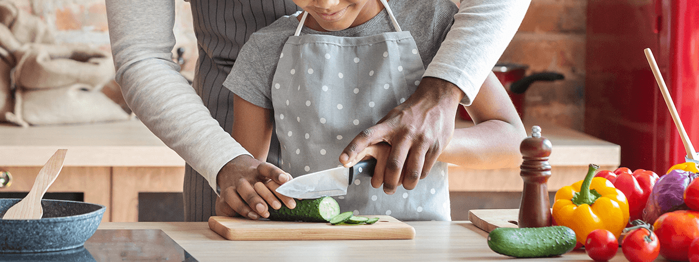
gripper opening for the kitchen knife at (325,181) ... 5 cm
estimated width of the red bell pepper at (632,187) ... 9 cm
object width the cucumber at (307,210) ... 4 cm
